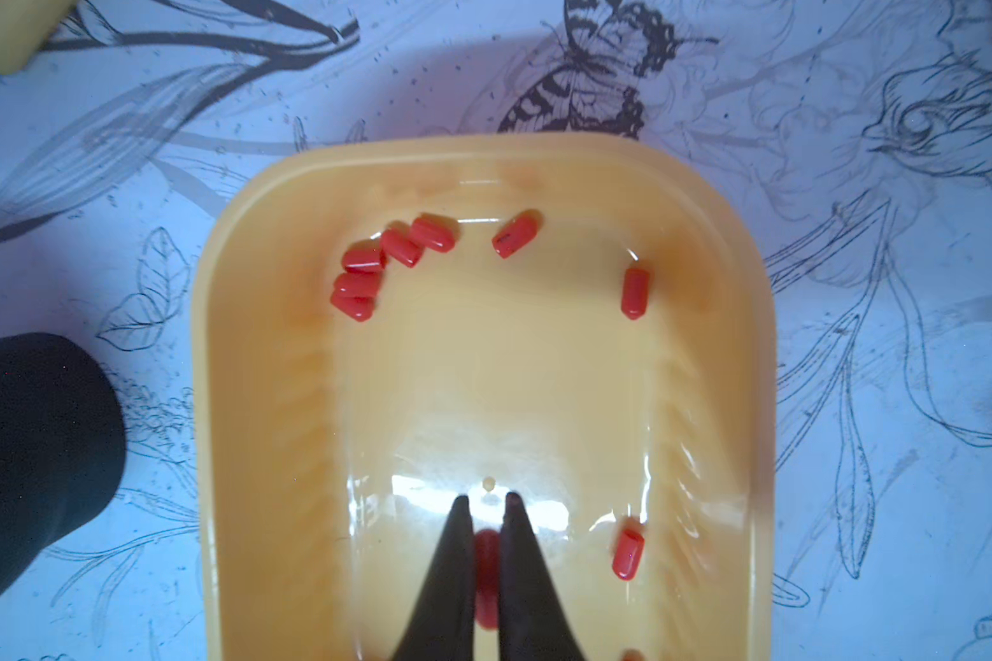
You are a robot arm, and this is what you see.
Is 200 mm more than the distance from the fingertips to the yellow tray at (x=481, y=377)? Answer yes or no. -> Yes.
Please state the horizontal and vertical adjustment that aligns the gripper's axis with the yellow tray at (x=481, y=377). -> Left 3 mm; down 31 mm.
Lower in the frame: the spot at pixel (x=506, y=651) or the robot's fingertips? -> The spot at pixel (x=506, y=651).
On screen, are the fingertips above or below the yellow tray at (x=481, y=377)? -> Below.
